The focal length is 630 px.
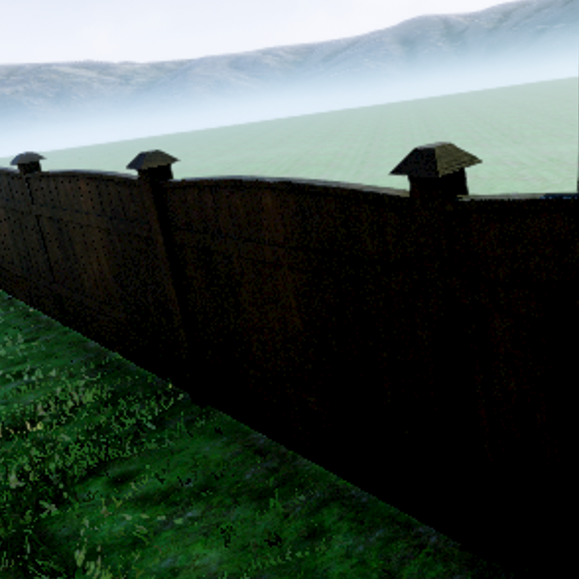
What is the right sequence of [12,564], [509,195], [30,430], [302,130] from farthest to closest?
[302,130]
[30,430]
[12,564]
[509,195]

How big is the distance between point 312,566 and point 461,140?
20.2 m

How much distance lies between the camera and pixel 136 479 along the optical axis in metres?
5.17

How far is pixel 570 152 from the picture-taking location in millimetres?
15135

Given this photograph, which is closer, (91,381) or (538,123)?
(91,381)

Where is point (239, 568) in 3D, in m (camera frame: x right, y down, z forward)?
(-0.22, 1.48, 3.86)

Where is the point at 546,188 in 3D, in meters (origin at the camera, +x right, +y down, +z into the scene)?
(4.98, -1.99, 11.39)

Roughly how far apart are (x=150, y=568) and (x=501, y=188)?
9.98 m

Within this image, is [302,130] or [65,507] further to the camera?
[302,130]

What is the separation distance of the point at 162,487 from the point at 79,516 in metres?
0.53

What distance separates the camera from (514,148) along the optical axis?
57.4 feet

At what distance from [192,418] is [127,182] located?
212 centimetres

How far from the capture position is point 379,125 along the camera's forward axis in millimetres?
33472

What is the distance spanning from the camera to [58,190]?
24.8 ft

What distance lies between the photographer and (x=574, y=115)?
23601 mm

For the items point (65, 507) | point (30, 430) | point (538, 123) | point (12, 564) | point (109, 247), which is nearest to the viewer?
point (12, 564)

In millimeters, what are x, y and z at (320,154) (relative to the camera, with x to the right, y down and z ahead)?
(1236, -5274, 23810)

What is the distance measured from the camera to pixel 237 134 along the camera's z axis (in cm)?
4314

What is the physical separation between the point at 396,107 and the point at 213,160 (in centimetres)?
2263

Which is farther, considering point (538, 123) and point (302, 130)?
point (302, 130)

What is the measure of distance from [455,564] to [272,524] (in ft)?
4.01

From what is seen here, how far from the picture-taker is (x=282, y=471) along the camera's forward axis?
15.7ft

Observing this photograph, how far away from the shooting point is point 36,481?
5505mm
